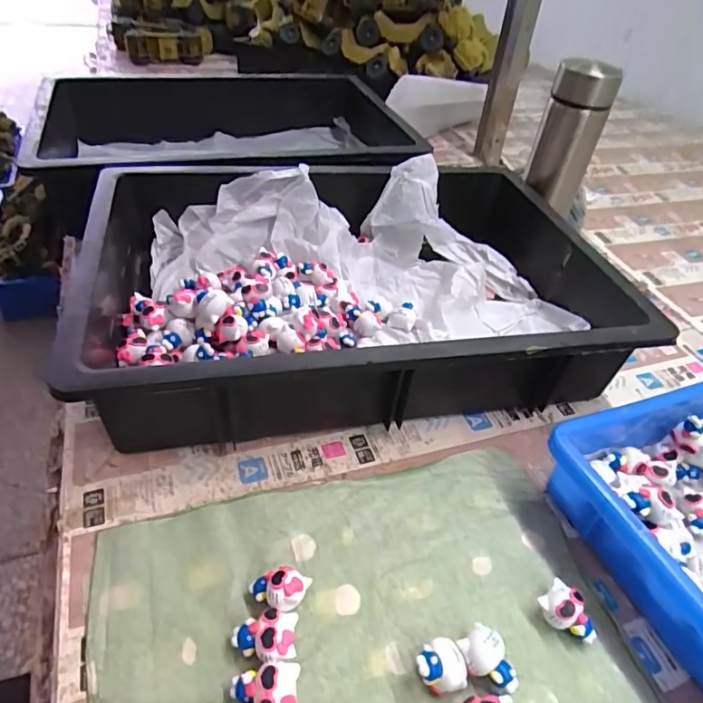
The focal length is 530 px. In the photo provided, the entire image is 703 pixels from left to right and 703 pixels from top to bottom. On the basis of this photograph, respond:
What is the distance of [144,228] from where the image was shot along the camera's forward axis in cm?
56.3

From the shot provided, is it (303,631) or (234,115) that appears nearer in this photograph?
(303,631)

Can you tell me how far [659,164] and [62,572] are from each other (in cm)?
105.7

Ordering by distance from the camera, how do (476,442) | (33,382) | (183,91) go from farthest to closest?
(33,382) > (183,91) > (476,442)

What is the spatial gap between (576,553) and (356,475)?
161 mm

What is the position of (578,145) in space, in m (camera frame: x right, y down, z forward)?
(0.247, -0.224, 0.571)

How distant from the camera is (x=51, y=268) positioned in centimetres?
156.4

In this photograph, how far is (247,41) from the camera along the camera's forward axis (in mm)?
1159

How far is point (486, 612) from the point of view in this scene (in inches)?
12.70

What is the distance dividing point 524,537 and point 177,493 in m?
0.242

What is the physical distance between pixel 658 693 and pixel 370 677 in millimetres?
165

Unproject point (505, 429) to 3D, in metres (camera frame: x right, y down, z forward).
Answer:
(0.130, 0.066, 0.441)

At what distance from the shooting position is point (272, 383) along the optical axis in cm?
34.9

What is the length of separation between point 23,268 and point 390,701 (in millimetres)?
1656

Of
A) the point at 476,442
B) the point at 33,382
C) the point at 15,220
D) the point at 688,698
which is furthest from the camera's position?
the point at 15,220

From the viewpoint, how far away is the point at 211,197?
1.813 ft

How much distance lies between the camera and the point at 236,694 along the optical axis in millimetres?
270

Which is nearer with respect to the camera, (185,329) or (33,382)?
(185,329)

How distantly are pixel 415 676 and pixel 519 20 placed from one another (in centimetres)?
80.1

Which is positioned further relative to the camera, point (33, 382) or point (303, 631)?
point (33, 382)

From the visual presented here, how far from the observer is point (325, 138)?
90.5 cm

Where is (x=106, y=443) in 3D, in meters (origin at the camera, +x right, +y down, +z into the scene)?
(-0.182, 0.068, 0.389)

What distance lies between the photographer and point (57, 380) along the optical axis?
307 mm
